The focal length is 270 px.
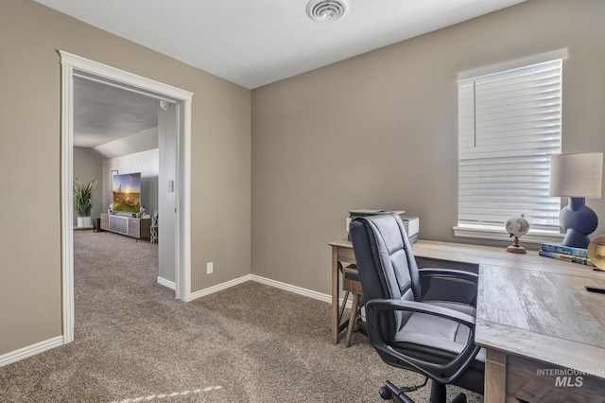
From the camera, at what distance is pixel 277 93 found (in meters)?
3.19

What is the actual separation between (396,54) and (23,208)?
307 centimetres

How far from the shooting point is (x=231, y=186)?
3.26 m

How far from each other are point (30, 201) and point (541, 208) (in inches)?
137

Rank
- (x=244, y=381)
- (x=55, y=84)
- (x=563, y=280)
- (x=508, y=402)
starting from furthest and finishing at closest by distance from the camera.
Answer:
(x=55, y=84) > (x=244, y=381) > (x=563, y=280) > (x=508, y=402)

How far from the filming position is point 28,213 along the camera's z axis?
1.86 m

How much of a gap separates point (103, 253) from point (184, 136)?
3.72 metres

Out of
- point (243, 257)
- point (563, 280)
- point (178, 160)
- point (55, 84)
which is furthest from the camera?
point (243, 257)

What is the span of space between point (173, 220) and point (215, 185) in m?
0.65

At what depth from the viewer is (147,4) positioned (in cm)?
190

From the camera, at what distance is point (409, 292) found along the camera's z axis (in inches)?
54.7

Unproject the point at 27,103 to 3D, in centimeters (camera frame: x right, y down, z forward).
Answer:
(-186, -66, 185)

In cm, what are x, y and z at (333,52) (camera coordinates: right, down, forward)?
(29, -139, 255)

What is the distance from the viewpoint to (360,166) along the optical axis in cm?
261

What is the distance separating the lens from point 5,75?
175 cm

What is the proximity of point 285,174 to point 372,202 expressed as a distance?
1.08 metres

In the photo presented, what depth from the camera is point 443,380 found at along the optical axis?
0.99 metres

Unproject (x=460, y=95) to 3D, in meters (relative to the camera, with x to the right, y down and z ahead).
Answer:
(1.23, -0.83, 2.13)

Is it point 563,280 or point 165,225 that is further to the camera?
point 165,225

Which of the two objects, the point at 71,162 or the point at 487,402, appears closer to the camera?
the point at 487,402

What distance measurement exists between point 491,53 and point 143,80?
283 cm

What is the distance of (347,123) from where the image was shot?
2672 mm

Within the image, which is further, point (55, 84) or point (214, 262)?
point (214, 262)
